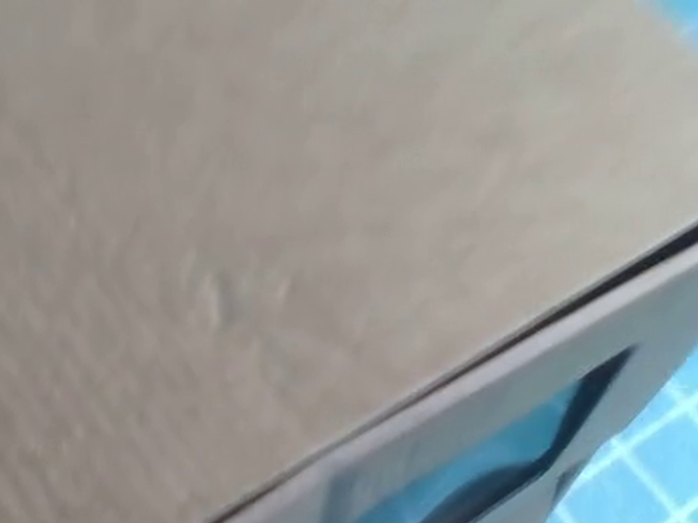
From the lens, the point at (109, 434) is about 21.1 centimetres away.
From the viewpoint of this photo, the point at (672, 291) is 26.1 centimetres away.
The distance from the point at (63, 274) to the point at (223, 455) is 5.0 centimetres.
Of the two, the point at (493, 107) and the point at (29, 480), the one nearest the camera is the point at (29, 480).
